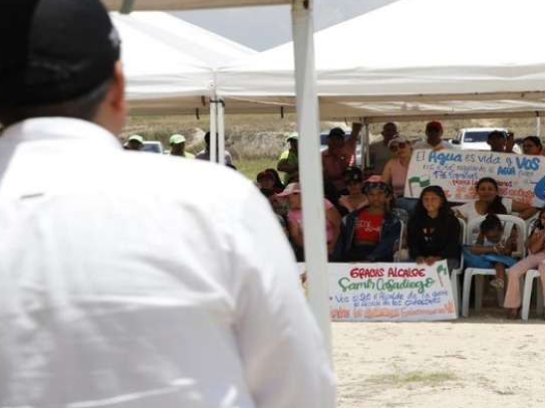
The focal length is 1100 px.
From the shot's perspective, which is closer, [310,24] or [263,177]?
[310,24]

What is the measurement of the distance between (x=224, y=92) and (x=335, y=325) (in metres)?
2.15

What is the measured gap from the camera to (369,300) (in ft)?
30.1

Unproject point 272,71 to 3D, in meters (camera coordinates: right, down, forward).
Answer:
(0.00, -1.09, 9.09)

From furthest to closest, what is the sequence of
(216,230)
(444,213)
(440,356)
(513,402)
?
1. (444,213)
2. (440,356)
3. (513,402)
4. (216,230)

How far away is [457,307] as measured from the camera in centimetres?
941

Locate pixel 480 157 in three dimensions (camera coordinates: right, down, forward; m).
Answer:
(1.94, -0.43, 10.32)

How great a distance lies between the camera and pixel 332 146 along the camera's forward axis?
41.1 ft

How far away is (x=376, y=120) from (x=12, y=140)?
752 inches

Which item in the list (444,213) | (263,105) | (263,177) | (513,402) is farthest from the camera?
(263,105)

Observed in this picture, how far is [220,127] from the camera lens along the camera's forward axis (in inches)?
370

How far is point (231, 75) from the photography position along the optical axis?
30.2 feet

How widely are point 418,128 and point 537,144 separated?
42.2m

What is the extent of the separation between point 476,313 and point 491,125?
42801 millimetres

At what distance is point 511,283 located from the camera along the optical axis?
9.20m

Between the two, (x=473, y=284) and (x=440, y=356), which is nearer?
(x=440, y=356)

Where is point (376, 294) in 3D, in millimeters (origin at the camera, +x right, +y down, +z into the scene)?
(858, 747, 9170)

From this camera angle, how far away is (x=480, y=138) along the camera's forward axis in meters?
30.6

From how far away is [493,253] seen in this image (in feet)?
31.0

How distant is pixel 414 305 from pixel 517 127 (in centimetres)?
4410

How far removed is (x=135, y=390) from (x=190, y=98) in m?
9.76

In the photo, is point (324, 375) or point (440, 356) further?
point (440, 356)

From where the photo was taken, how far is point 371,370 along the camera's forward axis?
7321mm
